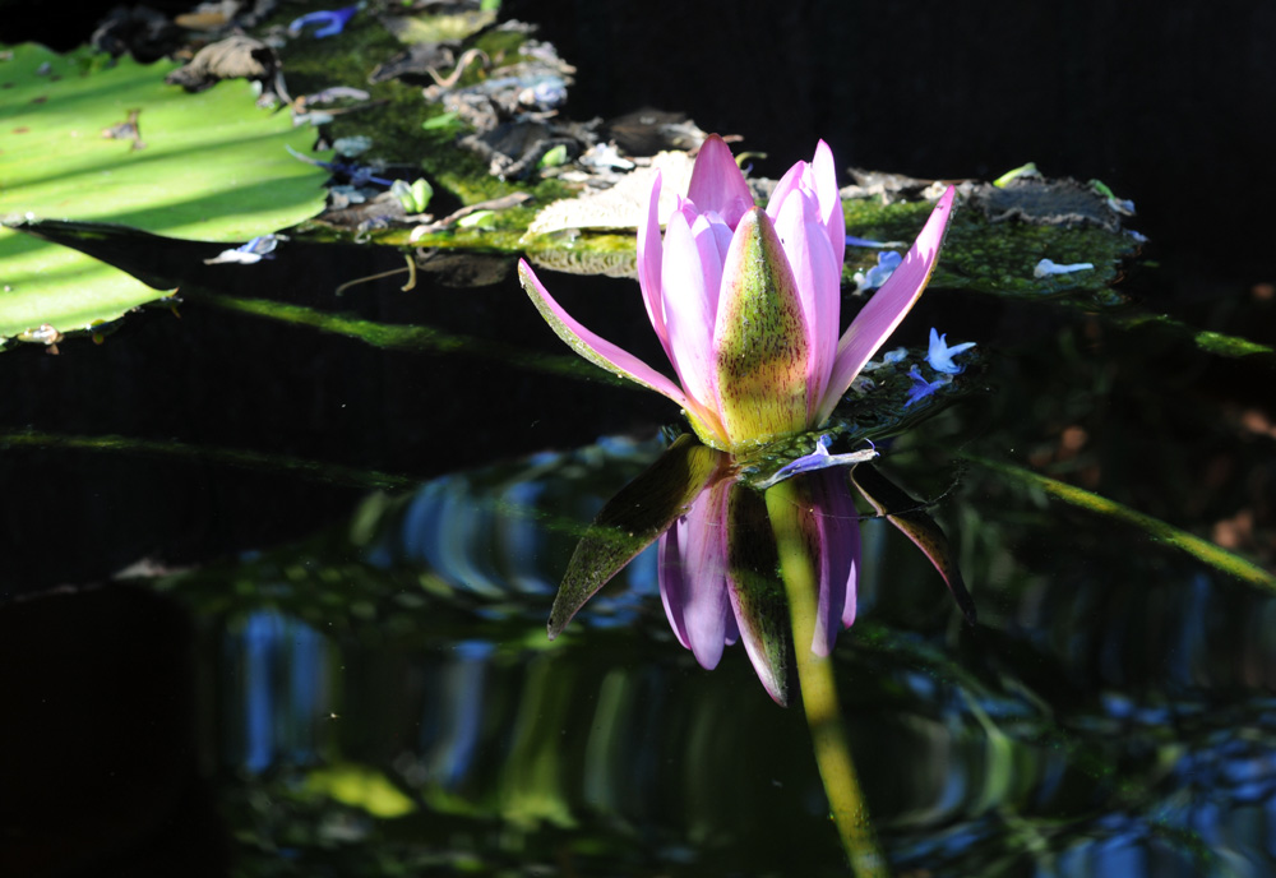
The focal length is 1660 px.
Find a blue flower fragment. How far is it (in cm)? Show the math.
Position in the image: (818, 462)
Opposite edges: (756, 485), (875, 448)
Size in the image = sqrt((875 - 756)^2 + (485 - 448)^2) = 125 px
Real size: about 2.9 cm
Distance from the camera = focal length * real size / size in the image = 1660 * 2.9 / 125 = 38.5 cm
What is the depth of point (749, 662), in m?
0.344
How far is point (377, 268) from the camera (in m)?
0.512
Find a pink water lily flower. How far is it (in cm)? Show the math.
Position in the image: (752, 300)
Opposite edges: (579, 354), (943, 235)
Size in the image = sqrt((943 - 579)^2 + (354 - 235)^2) = 383 px
Real size: about 8.7 cm
Distance from the camera = focal length * real size / size in the image = 1660 * 8.7 / 383 = 37.7 cm
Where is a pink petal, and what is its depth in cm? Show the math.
Position in the image: (888, 306)
Opposite edges: (814, 421), (955, 189)
Size in the image = sqrt((955 - 814)^2 + (421 - 189)^2) = 271 px
Real size: about 6.3 cm
Distance from the camera = focal length * real size / size in the image = 1660 * 6.3 / 271 = 38.6 cm
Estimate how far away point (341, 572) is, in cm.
38.1
